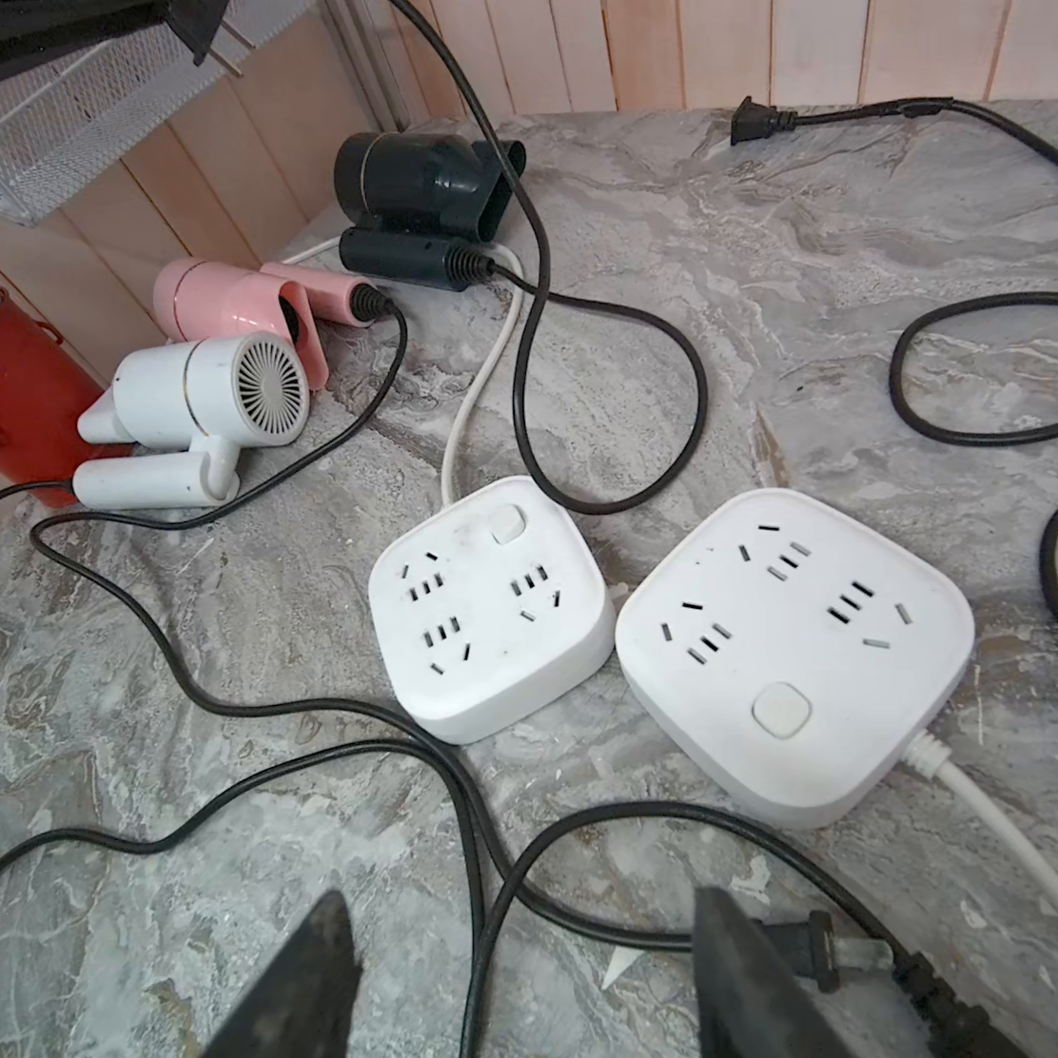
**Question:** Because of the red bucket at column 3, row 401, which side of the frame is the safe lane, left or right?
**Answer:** Right

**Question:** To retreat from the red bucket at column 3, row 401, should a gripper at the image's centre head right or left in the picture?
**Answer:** Right

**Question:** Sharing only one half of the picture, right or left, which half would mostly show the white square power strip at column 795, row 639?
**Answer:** Right

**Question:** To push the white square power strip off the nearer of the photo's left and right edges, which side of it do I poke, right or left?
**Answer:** Left

